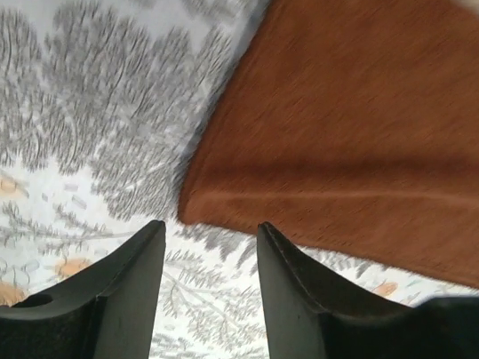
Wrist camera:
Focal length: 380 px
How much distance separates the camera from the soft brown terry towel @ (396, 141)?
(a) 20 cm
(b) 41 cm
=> a
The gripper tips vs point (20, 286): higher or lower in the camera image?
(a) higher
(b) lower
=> a
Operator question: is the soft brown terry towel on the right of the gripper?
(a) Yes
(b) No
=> a
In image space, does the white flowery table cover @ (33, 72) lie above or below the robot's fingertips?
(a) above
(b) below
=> a
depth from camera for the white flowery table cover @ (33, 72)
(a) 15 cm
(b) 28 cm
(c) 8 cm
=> a
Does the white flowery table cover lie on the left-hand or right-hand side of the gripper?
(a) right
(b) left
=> b
